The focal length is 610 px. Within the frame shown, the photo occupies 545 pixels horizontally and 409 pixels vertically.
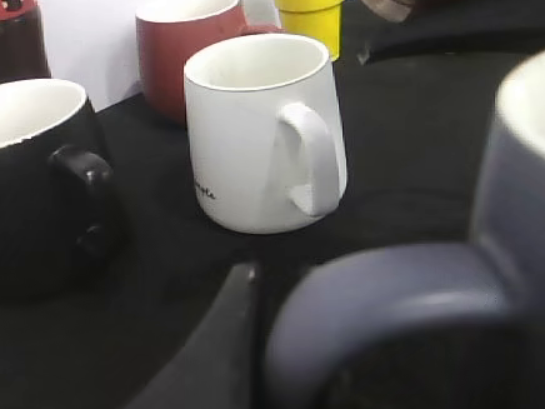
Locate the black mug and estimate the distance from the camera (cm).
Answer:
(13,179), 28.3 cm

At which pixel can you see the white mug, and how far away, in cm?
(261,129), 30.5 cm

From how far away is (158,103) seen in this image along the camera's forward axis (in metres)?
0.461

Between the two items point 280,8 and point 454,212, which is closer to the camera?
point 454,212

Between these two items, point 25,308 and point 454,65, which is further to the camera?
point 454,65

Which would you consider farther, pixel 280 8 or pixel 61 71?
pixel 280 8

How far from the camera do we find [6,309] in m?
0.308

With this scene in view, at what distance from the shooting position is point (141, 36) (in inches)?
17.57

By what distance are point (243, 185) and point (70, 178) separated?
8.7 centimetres

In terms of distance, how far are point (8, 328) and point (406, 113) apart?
289 millimetres

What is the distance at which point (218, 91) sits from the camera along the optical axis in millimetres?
304

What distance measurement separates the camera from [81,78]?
490 millimetres

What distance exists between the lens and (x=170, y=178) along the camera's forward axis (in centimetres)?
39.6

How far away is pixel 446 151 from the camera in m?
0.387

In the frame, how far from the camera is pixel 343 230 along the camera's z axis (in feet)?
1.082

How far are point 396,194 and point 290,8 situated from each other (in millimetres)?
245

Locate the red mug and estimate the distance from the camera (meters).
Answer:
(189, 43), 0.429 meters

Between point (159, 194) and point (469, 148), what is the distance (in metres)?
0.196

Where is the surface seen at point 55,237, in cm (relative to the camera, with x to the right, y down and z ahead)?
(-10.5, 1.6, 30.1)

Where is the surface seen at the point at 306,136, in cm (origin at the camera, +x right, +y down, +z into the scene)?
(1.6, -3.1, 28.5)

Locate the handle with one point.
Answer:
(390, 297)
